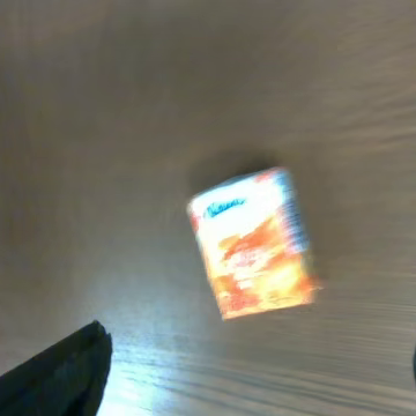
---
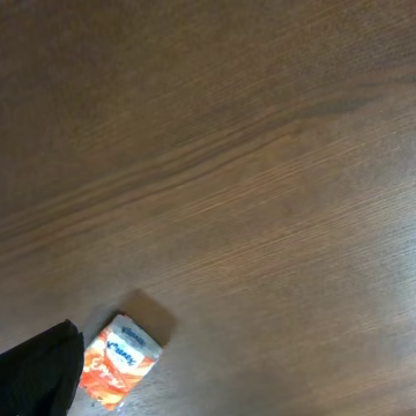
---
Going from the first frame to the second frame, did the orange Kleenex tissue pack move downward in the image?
yes
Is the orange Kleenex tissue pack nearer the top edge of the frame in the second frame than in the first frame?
no
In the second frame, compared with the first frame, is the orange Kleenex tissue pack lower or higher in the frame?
lower
